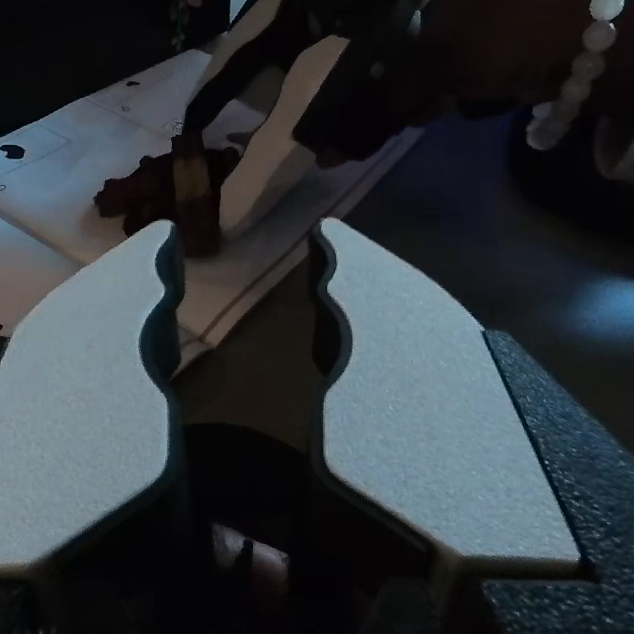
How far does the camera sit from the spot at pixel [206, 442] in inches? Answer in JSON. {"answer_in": 7.4}
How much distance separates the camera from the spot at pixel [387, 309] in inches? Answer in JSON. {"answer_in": 4.0}
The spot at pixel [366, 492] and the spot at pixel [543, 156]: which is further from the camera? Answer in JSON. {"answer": "spot at pixel [543, 156]"}
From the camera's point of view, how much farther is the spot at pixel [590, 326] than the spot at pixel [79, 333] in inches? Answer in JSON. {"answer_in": 6.7}
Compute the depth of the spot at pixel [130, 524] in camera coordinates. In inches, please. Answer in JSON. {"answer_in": 2.7}
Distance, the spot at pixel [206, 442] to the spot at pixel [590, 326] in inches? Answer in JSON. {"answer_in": 6.5}
